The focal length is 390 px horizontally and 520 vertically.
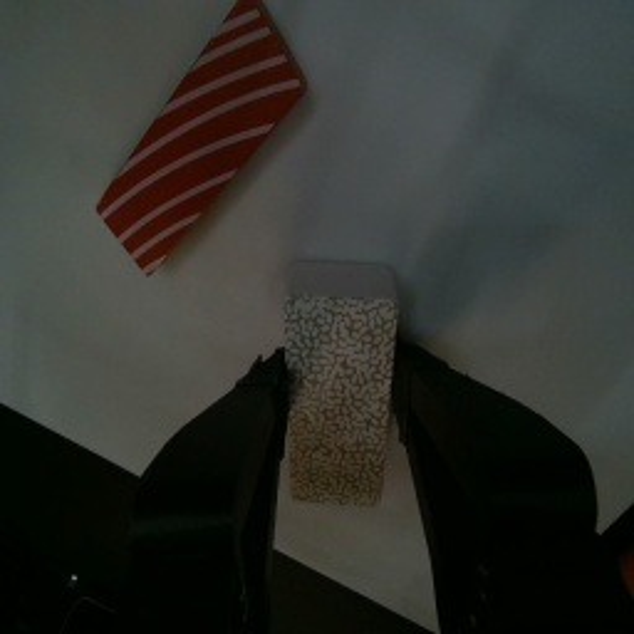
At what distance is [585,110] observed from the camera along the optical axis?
0.114 metres

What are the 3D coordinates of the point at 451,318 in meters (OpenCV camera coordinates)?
(0.051, 0.000, 0.145)

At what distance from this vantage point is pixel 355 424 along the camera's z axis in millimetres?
137

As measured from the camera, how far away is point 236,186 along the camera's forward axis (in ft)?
0.459

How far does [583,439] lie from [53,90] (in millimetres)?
225

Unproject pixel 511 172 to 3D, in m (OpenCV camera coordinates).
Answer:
(0.063, -0.035, 0.124)

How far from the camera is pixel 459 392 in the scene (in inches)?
3.94

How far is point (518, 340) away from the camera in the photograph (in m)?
0.144

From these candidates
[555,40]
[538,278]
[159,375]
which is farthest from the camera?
[159,375]

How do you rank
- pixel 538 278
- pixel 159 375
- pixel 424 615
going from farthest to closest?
pixel 424 615
pixel 159 375
pixel 538 278

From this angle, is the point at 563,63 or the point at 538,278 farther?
the point at 538,278

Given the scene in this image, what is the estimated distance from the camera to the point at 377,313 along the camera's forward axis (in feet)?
0.406

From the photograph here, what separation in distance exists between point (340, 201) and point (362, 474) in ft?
0.244

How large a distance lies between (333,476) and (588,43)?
129 mm

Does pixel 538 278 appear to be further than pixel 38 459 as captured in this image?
No

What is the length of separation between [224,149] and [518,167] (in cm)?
9.4

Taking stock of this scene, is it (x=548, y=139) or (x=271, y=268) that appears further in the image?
(x=271, y=268)

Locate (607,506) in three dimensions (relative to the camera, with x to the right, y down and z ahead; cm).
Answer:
(12.4, 6.0, 16.3)

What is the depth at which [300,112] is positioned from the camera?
0.128m

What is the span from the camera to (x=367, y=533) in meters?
0.194

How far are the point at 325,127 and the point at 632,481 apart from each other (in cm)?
16.2

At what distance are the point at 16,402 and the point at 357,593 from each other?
198mm

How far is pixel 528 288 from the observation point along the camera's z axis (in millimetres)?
136
